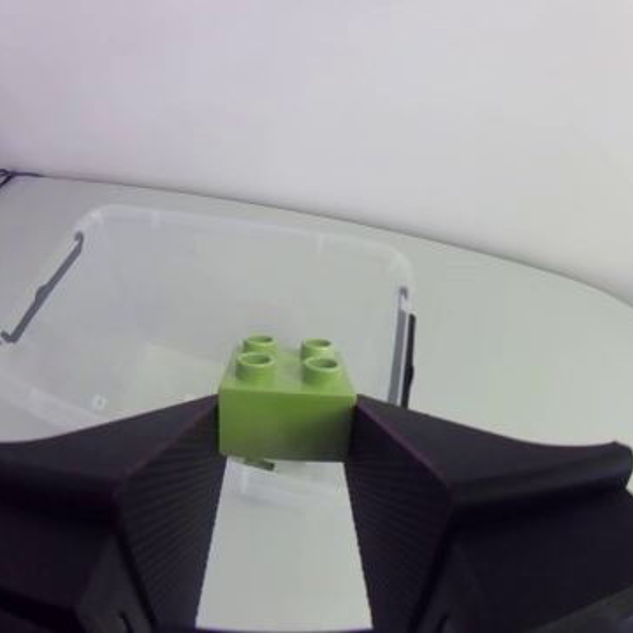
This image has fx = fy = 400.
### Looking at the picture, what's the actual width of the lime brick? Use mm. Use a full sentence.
Width-wise, the lime brick comes in at 32 mm.

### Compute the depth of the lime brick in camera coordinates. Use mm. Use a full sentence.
Relative to the camera, the lime brick sits at a depth of 90 mm.

